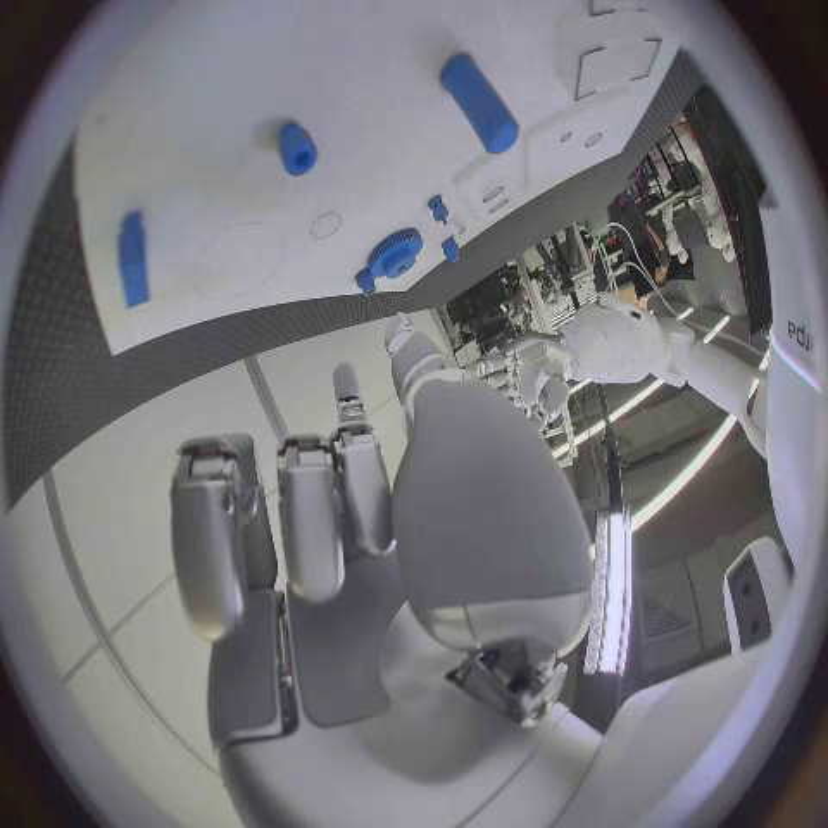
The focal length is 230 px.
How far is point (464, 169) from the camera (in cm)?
14.8
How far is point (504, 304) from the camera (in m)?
1.593
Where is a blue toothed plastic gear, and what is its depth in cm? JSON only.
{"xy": [395, 254], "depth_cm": 21.7}
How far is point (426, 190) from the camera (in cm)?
16.0
